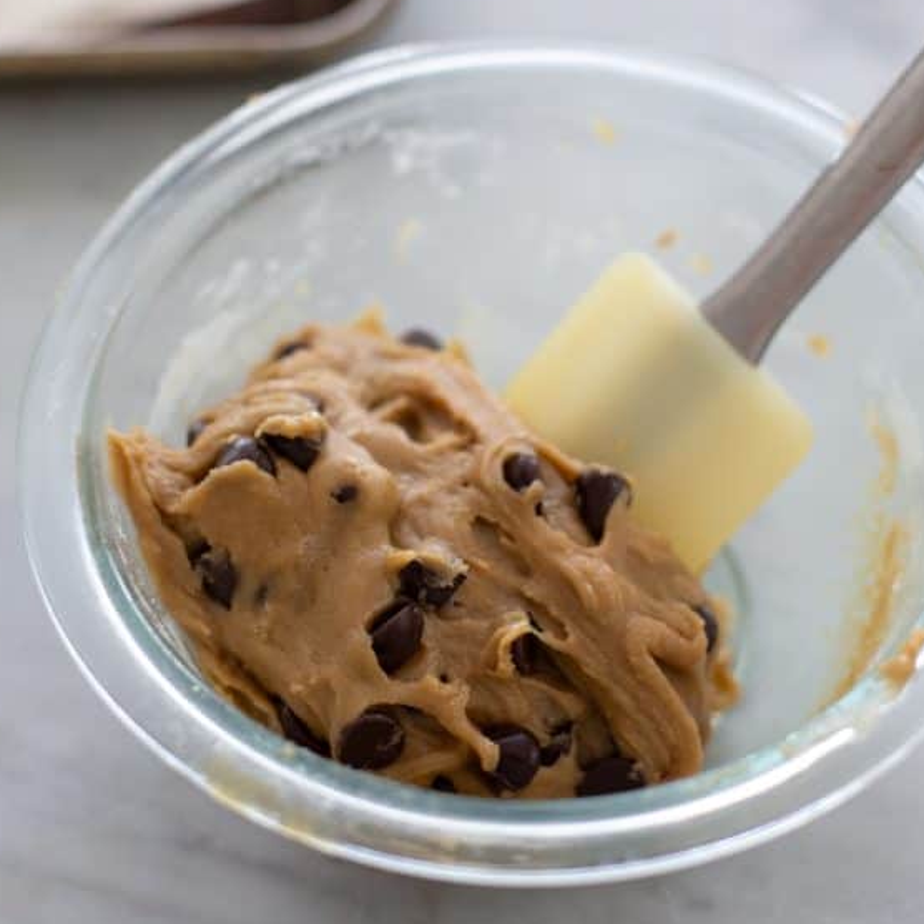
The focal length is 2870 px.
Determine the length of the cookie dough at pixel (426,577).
approximately 13.0 cm
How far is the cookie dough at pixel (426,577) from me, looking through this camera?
approximately 55.6 cm
